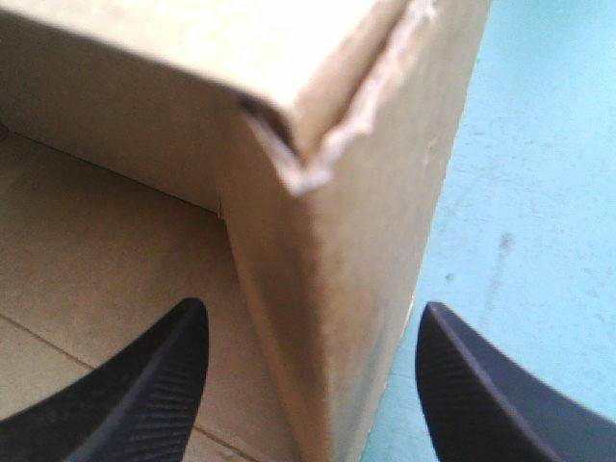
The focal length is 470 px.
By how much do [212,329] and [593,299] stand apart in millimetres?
183

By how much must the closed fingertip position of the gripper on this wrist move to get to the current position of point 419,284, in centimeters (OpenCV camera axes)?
(5.5, 0.6, 11.6)

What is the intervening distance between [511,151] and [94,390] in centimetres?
26.5

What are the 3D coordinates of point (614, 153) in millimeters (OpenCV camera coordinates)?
(178, -32, 278)

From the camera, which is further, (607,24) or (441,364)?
(607,24)

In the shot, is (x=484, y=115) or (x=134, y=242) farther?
(x=484, y=115)

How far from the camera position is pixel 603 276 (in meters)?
0.24

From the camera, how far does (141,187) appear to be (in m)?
0.28

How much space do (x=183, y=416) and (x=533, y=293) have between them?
0.619 feet

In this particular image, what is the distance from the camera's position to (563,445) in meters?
0.06

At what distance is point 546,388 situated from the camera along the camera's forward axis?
0.08 meters

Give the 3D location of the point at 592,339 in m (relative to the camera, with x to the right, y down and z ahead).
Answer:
(0.130, 0.060, 0.219)

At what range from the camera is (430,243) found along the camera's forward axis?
25.1 centimetres

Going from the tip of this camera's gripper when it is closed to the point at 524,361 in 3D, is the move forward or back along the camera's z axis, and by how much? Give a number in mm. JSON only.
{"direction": "forward", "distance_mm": 93}

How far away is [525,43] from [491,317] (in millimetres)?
211

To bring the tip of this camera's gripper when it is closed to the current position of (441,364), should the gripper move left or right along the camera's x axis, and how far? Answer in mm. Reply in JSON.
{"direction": "right", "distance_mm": 27}

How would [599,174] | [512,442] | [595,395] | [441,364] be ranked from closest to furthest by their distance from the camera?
[512,442], [441,364], [595,395], [599,174]

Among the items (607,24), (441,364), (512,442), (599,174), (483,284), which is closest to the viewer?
(512,442)

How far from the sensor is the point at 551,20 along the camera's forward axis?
1.150ft

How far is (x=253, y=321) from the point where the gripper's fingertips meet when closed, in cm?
10.7

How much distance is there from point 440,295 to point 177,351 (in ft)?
0.55

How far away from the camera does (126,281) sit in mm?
248

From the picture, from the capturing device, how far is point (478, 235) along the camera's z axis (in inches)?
9.94

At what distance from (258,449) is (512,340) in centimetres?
12.3

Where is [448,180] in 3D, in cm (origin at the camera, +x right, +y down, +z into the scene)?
(8.1, -1.6, 27.4)

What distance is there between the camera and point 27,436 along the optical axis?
0.06m

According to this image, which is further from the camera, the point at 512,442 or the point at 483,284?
the point at 483,284
